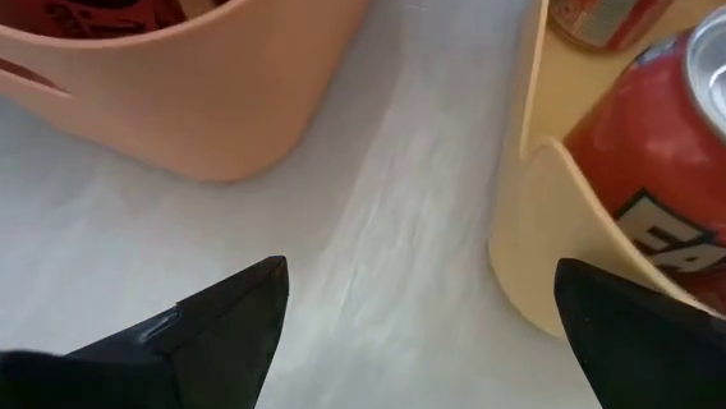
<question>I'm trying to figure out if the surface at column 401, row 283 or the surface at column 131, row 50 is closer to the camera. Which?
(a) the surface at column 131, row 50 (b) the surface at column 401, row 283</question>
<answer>(a) the surface at column 131, row 50</answer>
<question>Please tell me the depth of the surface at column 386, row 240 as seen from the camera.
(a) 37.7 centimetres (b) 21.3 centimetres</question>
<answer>(b) 21.3 centimetres</answer>
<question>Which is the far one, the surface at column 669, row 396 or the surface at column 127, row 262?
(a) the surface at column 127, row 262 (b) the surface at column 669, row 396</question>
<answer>(a) the surface at column 127, row 262</answer>
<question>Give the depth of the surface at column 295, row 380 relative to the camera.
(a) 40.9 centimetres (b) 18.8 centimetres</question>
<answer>(b) 18.8 centimetres</answer>
